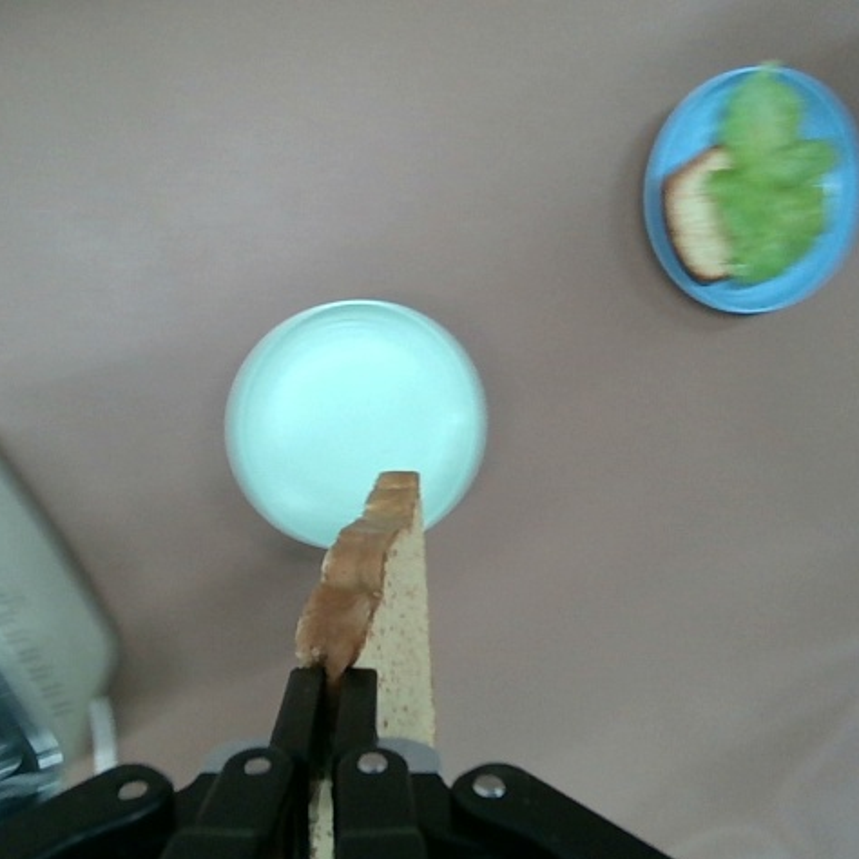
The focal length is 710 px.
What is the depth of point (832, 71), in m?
0.598
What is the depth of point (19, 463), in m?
0.536
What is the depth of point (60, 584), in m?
0.508
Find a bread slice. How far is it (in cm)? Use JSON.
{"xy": [698, 236], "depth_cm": 58.6}
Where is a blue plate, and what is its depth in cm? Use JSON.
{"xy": [359, 388], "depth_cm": 56.9}
